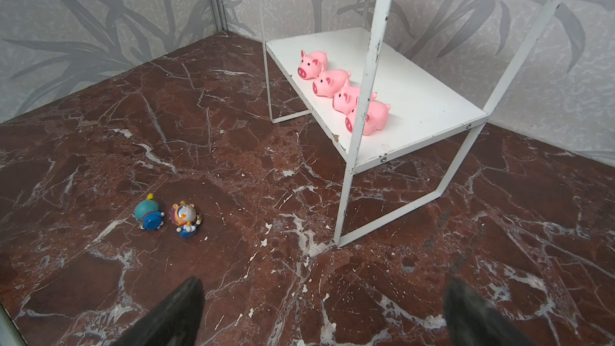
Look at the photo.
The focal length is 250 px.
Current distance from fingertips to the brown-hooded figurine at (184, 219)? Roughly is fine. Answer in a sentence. The distance separating the brown-hooded figurine at (184, 219) from the fingertips is 32 cm.
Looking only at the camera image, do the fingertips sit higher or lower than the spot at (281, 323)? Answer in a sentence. In the camera image, the fingertips appear higher than the spot at (281, 323).
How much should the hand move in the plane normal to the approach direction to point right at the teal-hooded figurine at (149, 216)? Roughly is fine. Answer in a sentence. The in-plane displacement from the gripper axis to the teal-hooded figurine at (149, 216) amounts to 24 cm left and 15 cm down.
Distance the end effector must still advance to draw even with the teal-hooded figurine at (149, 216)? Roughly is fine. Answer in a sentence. Ignoring sideways offset, the teal-hooded figurine at (149, 216) is ahead of the fingertips along the gripper's axis by 21 cm.
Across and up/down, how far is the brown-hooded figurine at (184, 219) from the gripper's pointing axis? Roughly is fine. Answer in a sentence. The in-plane displacement from the gripper axis to the brown-hooded figurine at (184, 219) amounts to 19 cm left and 16 cm down.
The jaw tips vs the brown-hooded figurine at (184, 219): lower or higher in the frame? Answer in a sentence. The jaw tips are lower in the frame.
